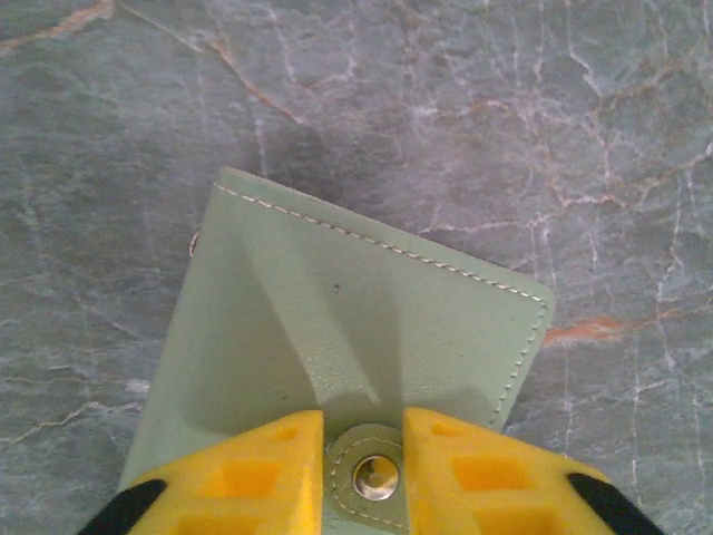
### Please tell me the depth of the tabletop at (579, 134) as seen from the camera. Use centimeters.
About 9.9 cm from the camera.

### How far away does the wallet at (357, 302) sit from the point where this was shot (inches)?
Roughly 3.3 in from the viewpoint.

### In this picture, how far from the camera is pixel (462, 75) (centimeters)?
About 9.4 cm.

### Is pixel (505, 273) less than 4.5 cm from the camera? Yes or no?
no

